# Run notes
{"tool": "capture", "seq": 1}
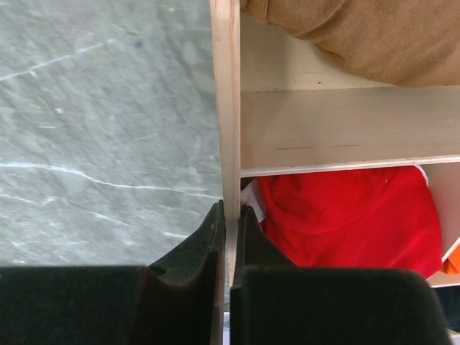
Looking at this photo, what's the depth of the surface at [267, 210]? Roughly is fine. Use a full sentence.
The surface at [267, 210] has a depth from the camera of 16 centimeters.
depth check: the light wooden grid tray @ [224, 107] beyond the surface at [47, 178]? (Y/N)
N
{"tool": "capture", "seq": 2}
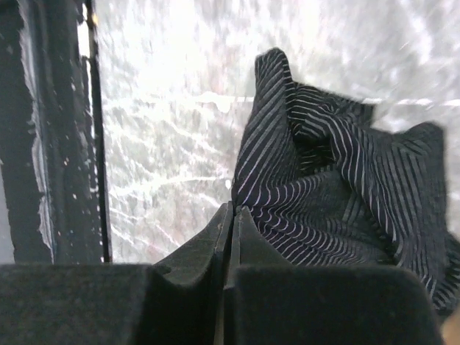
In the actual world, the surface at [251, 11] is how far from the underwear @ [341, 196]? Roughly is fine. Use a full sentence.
The estimated distance from the underwear @ [341, 196] to the surface at [251, 11] is 19 centimeters.
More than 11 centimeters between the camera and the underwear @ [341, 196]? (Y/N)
Y
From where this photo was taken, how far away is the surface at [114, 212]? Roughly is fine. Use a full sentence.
Judging by eye, the surface at [114, 212] is 36 centimeters from the camera.
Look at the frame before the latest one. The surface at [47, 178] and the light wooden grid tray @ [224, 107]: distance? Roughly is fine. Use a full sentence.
As the crow flies, the surface at [47, 178] to the light wooden grid tray @ [224, 107] is 13 centimeters.
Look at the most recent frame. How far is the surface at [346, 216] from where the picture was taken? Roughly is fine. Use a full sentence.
The z-distance from the camera to the surface at [346, 216] is 24 centimeters.
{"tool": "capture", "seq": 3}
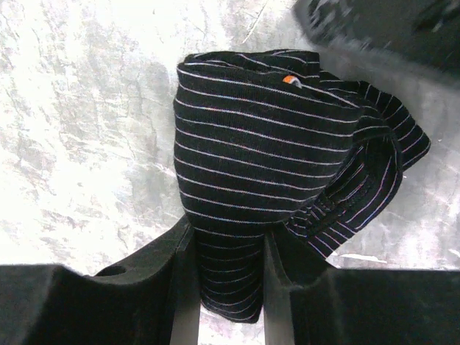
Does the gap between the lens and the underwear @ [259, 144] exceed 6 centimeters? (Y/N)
Y
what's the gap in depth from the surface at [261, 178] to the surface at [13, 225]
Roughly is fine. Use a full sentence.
The front-to-back separation from the surface at [261, 178] back to the surface at [13, 225] is 7 centimeters.
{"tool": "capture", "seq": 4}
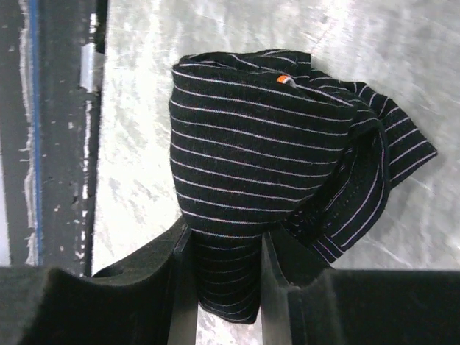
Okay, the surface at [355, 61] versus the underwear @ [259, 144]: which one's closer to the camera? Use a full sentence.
Between the surface at [355, 61] and the underwear @ [259, 144], the one more in the foreground is the underwear @ [259, 144].
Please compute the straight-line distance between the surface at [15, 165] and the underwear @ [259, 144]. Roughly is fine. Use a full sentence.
The segment joining the surface at [15, 165] and the underwear @ [259, 144] has a length of 27 centimeters.
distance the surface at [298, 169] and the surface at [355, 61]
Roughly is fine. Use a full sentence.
Between the surface at [298, 169] and the surface at [355, 61], the distance is 5 centimeters.
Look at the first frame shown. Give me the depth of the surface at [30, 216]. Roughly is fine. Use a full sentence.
The surface at [30, 216] has a depth from the camera of 19 centimeters.
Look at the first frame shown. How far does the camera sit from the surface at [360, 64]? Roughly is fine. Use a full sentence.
The camera is separated from the surface at [360, 64] by 11 centimeters.
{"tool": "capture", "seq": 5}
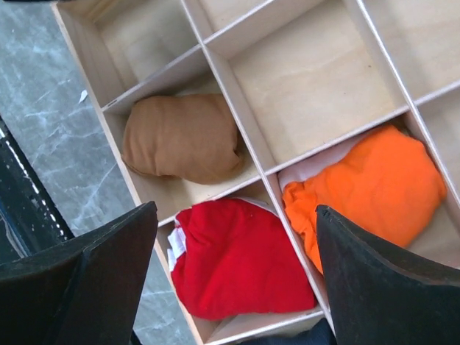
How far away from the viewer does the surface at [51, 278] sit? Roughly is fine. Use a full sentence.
Seen from the camera, the surface at [51, 278] lies at a depth of 7 centimeters.
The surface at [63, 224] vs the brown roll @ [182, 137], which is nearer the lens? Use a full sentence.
Between the surface at [63, 224] and the brown roll @ [182, 137], the one more in the foreground is the brown roll @ [182, 137].
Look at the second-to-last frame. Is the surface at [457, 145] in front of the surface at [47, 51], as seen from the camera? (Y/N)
Y
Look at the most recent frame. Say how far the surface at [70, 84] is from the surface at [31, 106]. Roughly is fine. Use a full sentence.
In the real scene, the surface at [70, 84] and the surface at [31, 106] are separated by 6 centimeters, point to point.
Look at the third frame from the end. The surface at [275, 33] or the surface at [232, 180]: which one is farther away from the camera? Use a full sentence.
Between the surface at [232, 180] and the surface at [275, 33], the one that lies farther from the camera is the surface at [275, 33].
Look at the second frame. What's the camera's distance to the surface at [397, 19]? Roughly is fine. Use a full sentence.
The camera depth at the surface at [397, 19] is 27 centimeters.
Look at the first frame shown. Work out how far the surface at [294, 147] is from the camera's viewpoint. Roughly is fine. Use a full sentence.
Along the camera's viewing axis, the surface at [294, 147] is 12 centimeters out.
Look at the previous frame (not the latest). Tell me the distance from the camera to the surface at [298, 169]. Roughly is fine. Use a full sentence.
The distance between the lens and the surface at [298, 169] is 10 centimeters.
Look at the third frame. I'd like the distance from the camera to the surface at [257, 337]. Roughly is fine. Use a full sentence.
The depth of the surface at [257, 337] is 19 centimeters.
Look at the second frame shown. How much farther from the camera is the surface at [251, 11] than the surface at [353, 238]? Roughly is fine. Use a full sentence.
Relative to the surface at [353, 238], the surface at [251, 11] is further back by 5 centimeters.
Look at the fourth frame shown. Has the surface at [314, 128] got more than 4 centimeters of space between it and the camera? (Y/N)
Y
